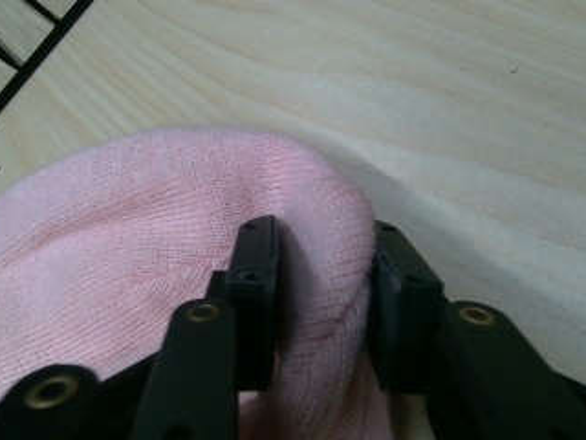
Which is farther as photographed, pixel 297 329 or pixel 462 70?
pixel 462 70

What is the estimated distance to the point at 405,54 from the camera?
0.133m

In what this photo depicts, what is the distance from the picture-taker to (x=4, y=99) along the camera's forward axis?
198 mm

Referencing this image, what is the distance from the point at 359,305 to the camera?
77 mm

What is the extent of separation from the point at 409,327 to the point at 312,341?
1.7 centimetres

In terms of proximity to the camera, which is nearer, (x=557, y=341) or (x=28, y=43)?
(x=557, y=341)

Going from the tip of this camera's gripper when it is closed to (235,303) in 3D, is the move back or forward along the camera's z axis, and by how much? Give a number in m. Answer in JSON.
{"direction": "back", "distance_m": 0.042}

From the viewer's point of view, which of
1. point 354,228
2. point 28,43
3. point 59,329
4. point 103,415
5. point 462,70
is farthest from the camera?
point 28,43

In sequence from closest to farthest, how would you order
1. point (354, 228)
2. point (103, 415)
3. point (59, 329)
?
1. point (103, 415)
2. point (354, 228)
3. point (59, 329)

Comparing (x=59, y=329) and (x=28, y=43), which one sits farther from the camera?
(x=28, y=43)

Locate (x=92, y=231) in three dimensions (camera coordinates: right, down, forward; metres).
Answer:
(-0.058, 0.003, 0.112)

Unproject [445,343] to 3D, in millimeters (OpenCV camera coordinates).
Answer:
(24, 19, 63)

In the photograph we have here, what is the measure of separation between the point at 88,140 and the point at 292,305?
0.137 metres

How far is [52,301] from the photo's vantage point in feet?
0.350

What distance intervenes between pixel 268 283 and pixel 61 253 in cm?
7.6

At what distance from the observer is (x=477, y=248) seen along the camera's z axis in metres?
0.107

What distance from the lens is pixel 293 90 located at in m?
0.143

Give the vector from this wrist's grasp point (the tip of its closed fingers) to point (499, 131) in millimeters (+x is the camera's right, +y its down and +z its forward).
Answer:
(54, -32, 2)

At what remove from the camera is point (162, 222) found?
0.105 meters

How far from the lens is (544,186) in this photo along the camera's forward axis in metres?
0.106

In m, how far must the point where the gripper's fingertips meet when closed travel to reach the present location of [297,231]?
0.024

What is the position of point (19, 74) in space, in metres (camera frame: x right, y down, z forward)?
(-0.141, -0.075, 0.198)

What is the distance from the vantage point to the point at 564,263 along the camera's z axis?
0.099 metres

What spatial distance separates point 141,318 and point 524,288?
0.315 feet

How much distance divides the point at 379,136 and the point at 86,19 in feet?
0.563

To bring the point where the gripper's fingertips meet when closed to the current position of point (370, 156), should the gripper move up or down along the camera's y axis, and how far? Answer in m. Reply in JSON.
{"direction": "up", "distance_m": 0.026}

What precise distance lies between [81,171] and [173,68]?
0.256 feet
